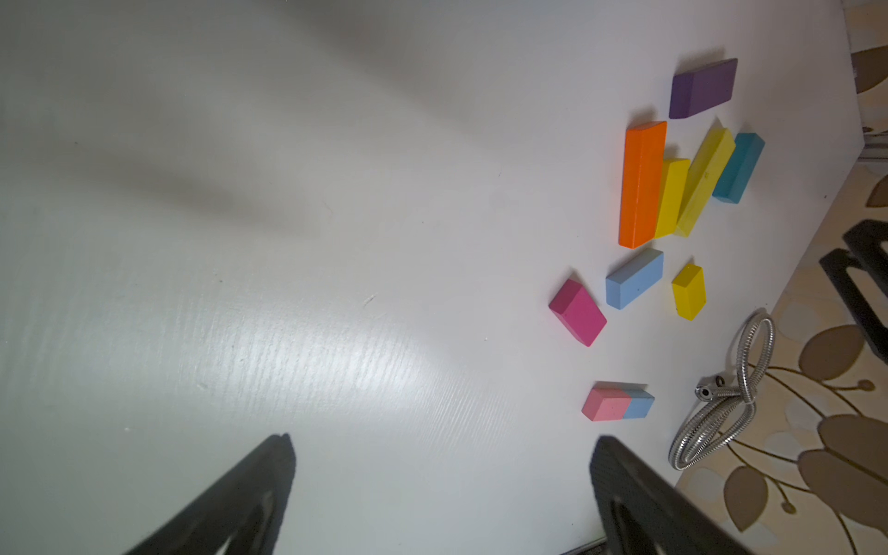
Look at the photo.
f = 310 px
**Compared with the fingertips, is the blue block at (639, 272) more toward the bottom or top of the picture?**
top

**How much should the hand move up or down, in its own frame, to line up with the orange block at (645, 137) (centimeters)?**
up by 7.1 centimetres

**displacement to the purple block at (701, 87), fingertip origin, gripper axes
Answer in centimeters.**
right by 19.9 centimetres, up by 10.2 centimetres, forward by 21.1 centimetres

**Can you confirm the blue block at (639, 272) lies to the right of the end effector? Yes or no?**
yes

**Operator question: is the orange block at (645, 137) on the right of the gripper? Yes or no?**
yes

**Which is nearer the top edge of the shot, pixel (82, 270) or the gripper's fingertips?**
pixel (82, 270)

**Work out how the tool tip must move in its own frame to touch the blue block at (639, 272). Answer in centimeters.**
right by 17.7 centimetres, down by 3.5 centimetres, forward by 18.8 centimetres

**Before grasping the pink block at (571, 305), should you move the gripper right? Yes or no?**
yes

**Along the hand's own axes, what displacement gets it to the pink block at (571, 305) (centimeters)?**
right by 10.3 centimetres, down by 4.3 centimetres, forward by 14.9 centimetres

